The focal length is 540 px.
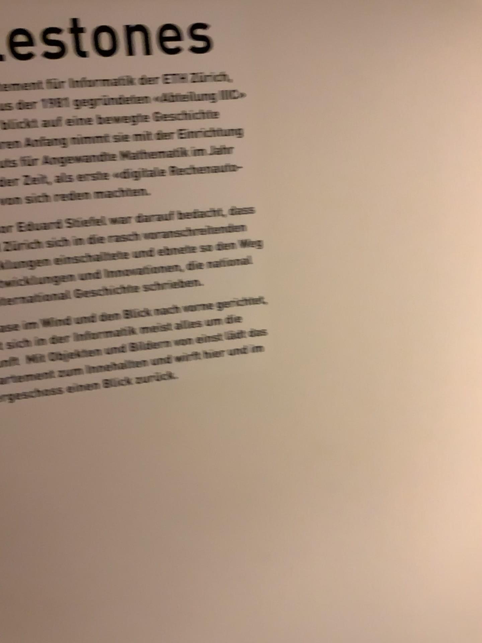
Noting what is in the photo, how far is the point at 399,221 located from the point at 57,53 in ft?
2.36

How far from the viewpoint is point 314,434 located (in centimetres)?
113

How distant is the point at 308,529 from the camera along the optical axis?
3.77 ft

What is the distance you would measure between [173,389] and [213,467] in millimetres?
184

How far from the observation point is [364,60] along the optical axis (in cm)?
105

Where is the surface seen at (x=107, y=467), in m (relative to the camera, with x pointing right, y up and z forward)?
(-0.26, -0.30, 1.06)

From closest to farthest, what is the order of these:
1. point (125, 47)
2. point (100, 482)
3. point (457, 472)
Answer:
1. point (125, 47)
2. point (100, 482)
3. point (457, 472)

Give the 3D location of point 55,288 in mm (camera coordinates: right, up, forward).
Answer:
(-345, 48, 1005)

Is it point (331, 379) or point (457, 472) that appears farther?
point (457, 472)

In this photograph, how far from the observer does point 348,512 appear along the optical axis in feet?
3.81

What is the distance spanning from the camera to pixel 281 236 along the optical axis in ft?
3.49

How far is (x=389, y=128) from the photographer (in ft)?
3.52

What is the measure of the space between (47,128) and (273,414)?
2.28ft

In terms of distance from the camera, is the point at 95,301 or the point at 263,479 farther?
the point at 263,479

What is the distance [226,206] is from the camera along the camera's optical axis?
40.9 inches

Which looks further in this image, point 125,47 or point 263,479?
point 263,479

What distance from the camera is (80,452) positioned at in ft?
3.44

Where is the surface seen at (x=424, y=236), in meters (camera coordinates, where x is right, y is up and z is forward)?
(0.38, 0.16, 1.12)

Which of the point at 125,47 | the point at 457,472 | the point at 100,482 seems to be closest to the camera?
the point at 125,47

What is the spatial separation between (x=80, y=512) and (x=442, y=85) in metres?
1.12

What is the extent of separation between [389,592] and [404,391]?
0.46 meters

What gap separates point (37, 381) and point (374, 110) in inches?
33.0

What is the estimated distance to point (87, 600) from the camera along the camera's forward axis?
43.0 inches
